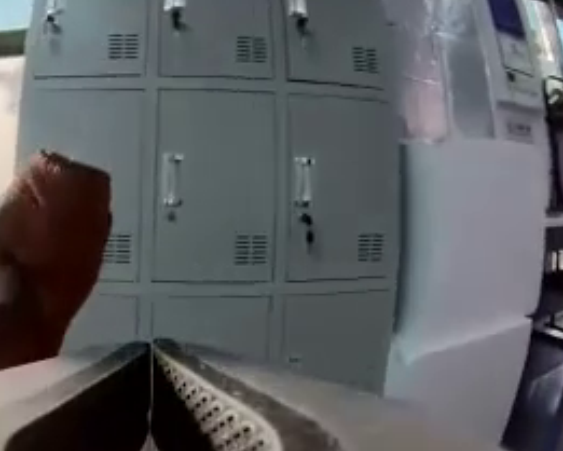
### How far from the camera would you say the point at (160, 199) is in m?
approximately 0.639 metres

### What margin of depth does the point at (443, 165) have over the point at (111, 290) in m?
approximately 0.189 metres

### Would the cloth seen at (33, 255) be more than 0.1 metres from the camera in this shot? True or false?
true

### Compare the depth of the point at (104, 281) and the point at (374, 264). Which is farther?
the point at (374, 264)

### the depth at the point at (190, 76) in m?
approximately 0.640 metres

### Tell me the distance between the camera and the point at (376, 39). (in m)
approximately 0.792 metres

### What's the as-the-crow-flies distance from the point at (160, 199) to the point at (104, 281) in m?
approximately 0.213 metres

